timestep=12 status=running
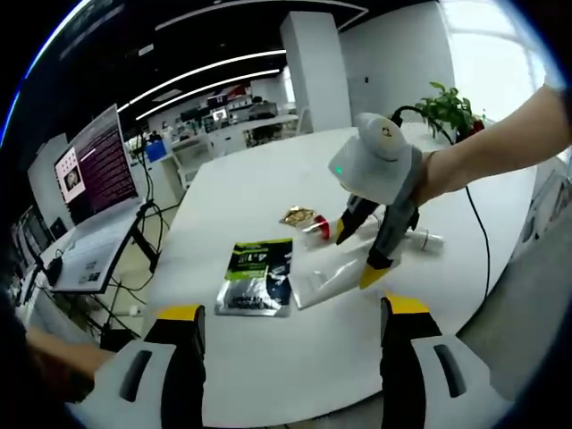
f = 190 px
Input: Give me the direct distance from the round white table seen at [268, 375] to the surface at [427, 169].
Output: about 11.2 inches
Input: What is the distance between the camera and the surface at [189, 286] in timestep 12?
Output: about 11.8 inches
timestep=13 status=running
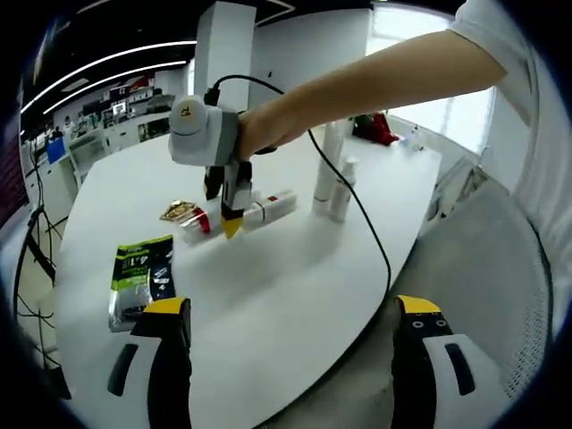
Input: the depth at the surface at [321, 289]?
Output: about 9.3 inches
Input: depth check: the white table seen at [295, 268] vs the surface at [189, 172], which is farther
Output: the surface at [189, 172]
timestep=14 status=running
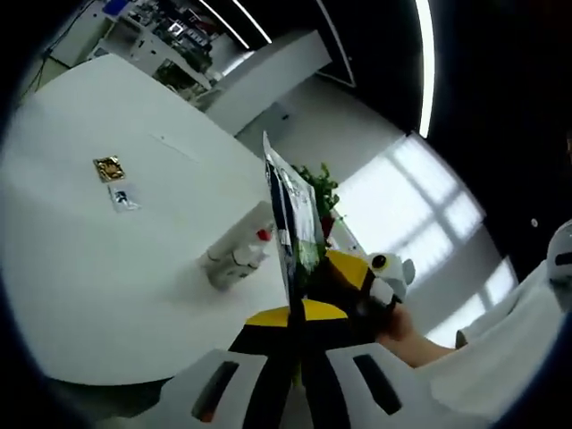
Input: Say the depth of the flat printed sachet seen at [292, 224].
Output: about 4.9 inches
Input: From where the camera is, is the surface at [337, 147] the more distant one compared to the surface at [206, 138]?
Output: yes
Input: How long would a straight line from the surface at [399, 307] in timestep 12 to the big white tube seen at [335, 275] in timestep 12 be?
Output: about 7.9 inches
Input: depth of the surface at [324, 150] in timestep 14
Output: about 112.0 inches
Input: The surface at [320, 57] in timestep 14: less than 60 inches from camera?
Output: no
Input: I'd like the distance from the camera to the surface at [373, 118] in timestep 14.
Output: about 103.4 inches
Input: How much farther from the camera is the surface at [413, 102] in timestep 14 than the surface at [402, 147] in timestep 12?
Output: 74.2 inches
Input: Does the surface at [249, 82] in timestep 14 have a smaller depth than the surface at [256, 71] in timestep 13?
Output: yes
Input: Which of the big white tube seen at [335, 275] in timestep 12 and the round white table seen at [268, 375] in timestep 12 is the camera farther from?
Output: the big white tube
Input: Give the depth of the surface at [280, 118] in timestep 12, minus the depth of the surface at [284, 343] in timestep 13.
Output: 92.2 inches
